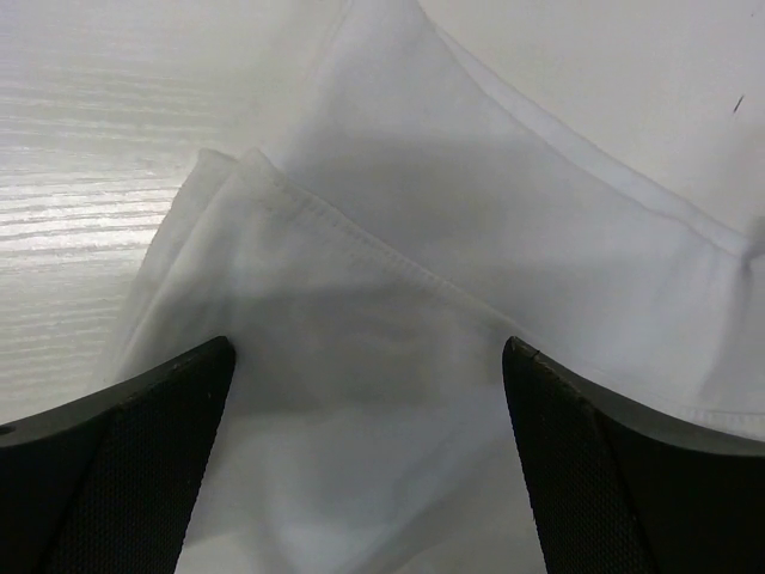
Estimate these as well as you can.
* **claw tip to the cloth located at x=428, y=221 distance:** 48 mm
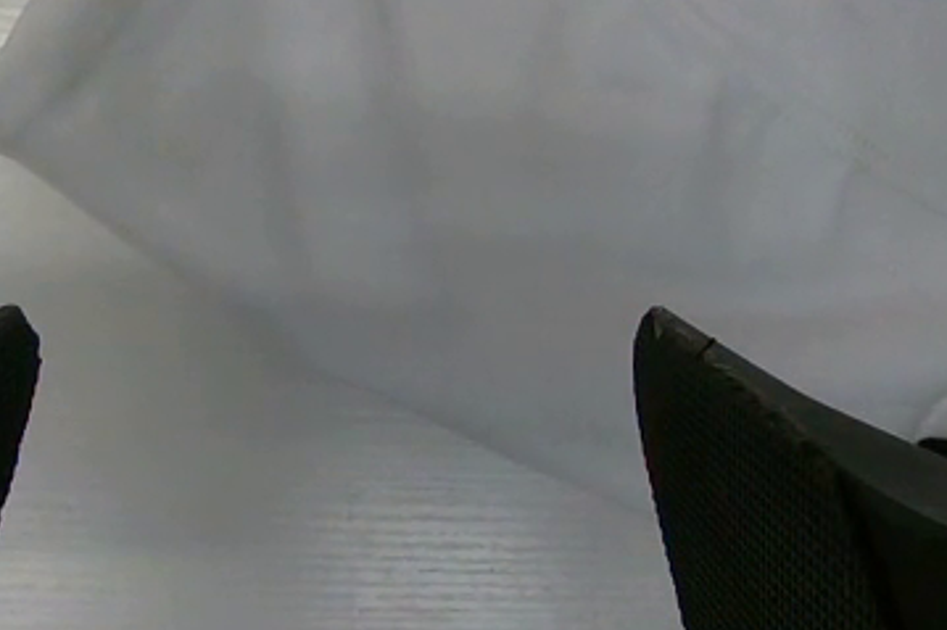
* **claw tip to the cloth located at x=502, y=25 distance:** 145 mm
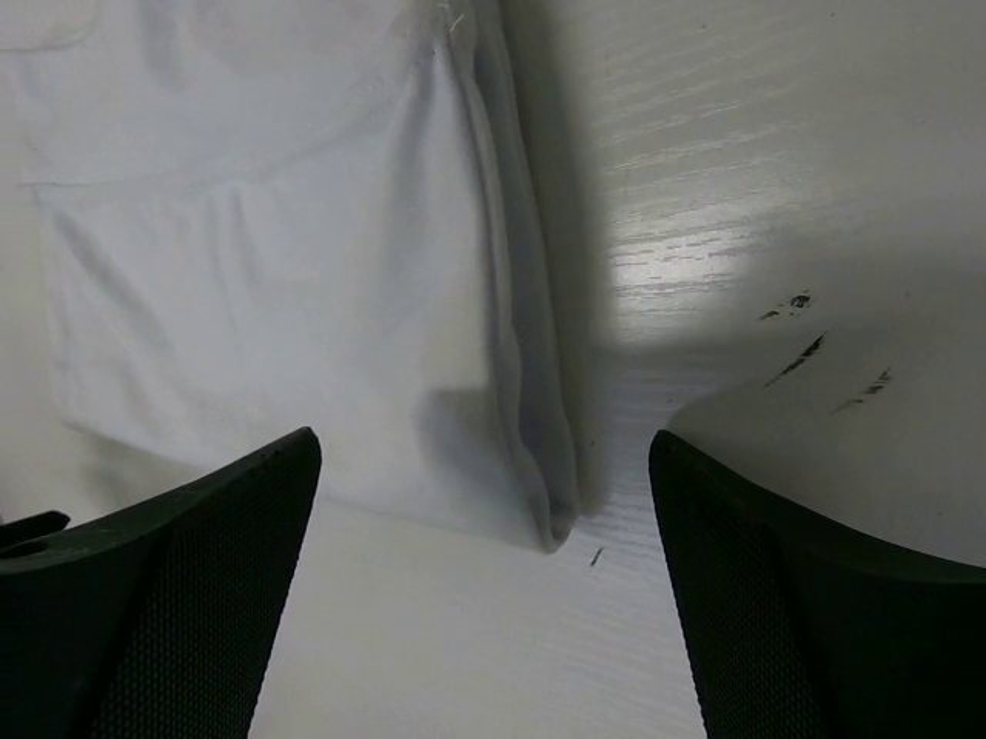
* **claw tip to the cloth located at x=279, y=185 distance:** 133 mm
